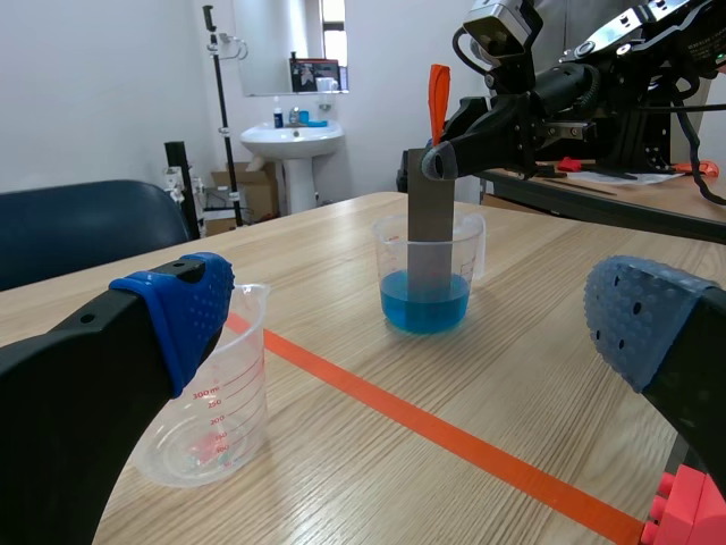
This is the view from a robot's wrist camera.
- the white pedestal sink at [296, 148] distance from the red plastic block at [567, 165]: 156.7 centimetres
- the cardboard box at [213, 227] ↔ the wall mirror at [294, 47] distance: 132.4 centimetres
